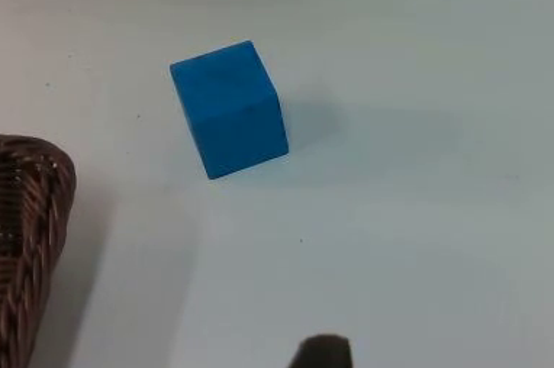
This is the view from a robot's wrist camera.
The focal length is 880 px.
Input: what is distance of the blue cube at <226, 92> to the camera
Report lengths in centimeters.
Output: 48.1cm
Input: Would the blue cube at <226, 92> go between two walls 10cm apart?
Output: yep
